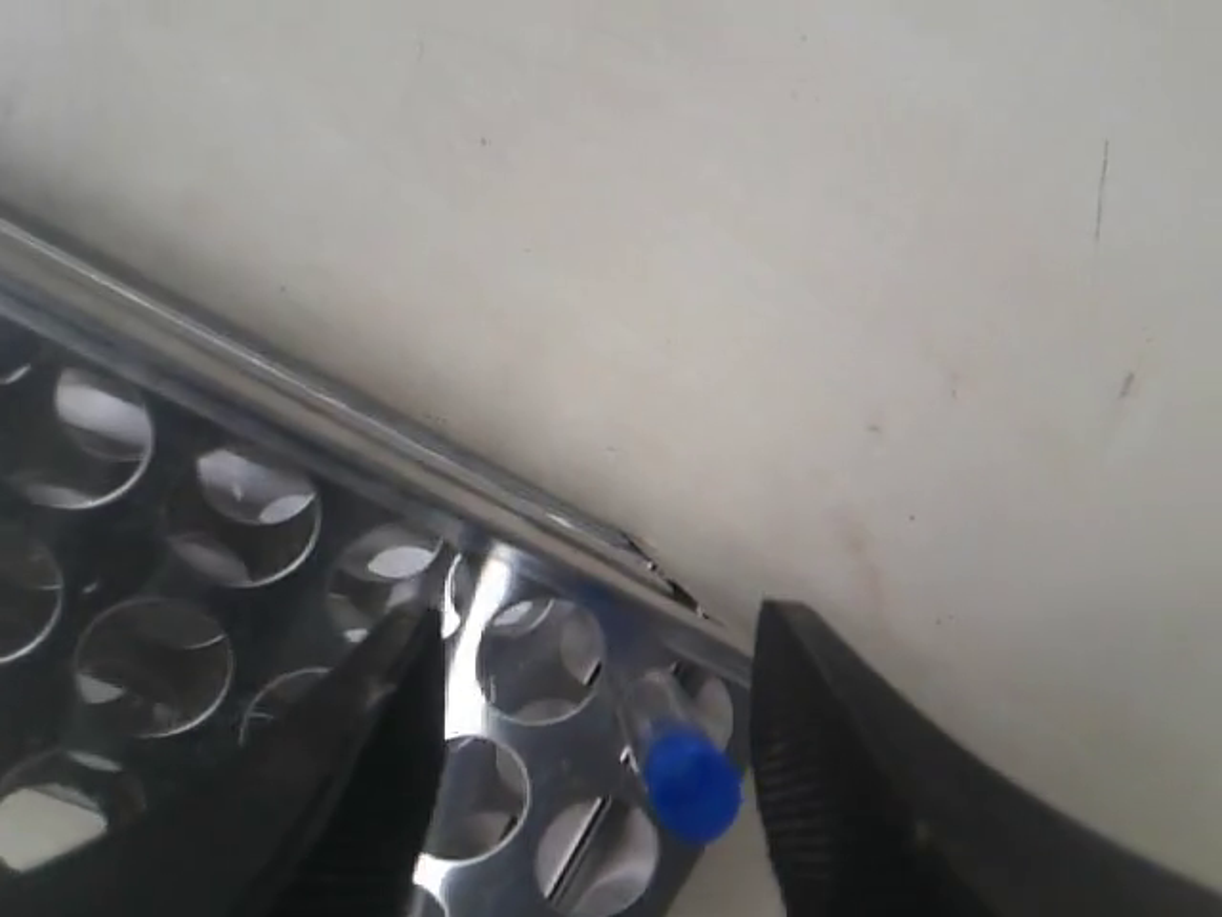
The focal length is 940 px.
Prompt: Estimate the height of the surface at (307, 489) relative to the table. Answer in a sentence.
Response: Its height is 8.8 centimeters.

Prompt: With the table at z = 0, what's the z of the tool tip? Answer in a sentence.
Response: The drop is 12.4 centimeters.

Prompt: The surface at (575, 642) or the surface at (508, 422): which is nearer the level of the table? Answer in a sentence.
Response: The surface at (508, 422) is lower.

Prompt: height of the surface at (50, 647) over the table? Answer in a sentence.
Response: It's 8.6 centimeters up.

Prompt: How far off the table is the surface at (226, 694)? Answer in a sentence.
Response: It's 8.7 centimeters up.

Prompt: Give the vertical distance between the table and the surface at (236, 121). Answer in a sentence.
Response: It's 0.0 centimeters up.

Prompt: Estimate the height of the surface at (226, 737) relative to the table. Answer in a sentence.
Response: It's 8.7 centimeters up.

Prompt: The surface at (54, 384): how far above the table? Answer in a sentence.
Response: Its height is 8.6 centimeters.

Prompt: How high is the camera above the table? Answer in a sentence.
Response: The camera is at 23.5 centimeters.

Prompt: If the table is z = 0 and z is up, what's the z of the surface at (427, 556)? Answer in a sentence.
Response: It's 8.8 centimeters up.

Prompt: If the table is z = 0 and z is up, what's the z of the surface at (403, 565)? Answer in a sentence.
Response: Its height is 8.8 centimeters.

